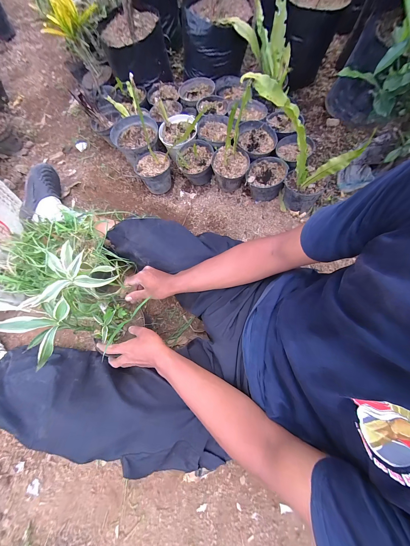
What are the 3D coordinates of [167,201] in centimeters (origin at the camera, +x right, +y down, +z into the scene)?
(-15.3, -28.6, 80.6)

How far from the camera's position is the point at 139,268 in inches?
23.40

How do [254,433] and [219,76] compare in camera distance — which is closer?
[254,433]

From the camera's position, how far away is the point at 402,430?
16.9cm

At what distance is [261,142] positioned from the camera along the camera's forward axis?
755 mm

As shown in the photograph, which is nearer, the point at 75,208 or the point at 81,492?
the point at 81,492

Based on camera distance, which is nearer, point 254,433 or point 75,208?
point 254,433

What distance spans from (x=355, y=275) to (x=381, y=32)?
1062 mm

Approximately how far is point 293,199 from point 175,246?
42.1 centimetres

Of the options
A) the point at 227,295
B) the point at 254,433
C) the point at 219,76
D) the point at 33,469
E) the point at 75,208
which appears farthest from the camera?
the point at 219,76

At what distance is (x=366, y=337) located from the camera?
21.8 cm

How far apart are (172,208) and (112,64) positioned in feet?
2.437

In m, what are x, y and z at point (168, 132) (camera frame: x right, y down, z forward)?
(-0.145, -0.553, 0.791)

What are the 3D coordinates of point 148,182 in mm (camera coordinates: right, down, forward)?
(-211, -339, 750)

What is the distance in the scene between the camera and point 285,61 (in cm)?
84.7

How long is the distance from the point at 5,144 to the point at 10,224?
0.612 m

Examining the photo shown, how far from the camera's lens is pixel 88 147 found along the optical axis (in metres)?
0.978

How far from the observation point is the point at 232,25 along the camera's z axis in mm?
767

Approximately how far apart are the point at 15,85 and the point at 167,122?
1.318 meters

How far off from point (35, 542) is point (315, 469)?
70.5 cm

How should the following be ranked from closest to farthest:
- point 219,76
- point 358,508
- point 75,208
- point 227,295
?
point 358,508, point 227,295, point 75,208, point 219,76

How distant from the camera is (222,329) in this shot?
443 mm

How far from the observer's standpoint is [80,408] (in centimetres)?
42.3
